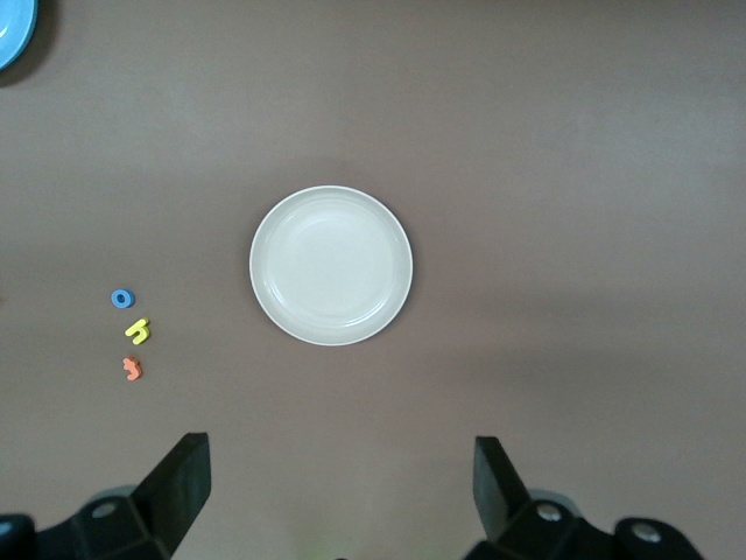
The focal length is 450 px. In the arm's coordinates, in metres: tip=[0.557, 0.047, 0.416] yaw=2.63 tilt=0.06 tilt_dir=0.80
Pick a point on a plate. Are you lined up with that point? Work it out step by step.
Plate: pixel (330, 259)
Spot straight below the gripper: (369, 271)
Error right in the image ≈ -0.049 m
Error up in the image ≈ 0.015 m
Image right, in the arm's axes = (cos(yaw), sin(yaw)) = (cos(2.63), sin(2.63)) = (-0.872, 0.490)
Image up, in the arm's axes = (-sin(yaw), cos(yaw)) = (-0.490, -0.872)
Move = error right · image right + error up · image up = -0.049 · (-0.872, 0.490) + 0.015 · (-0.490, -0.872) = (0.035, -0.037) m
New position = tip + move = (0.557, 0.047) + (0.035, -0.037) = (0.592, 0.010) m
Length of the move = √(0.035² + (-0.037)²) = 0.051 m
Lined up (within 0.02 m)? 0.051 ≥ 0.02, so no
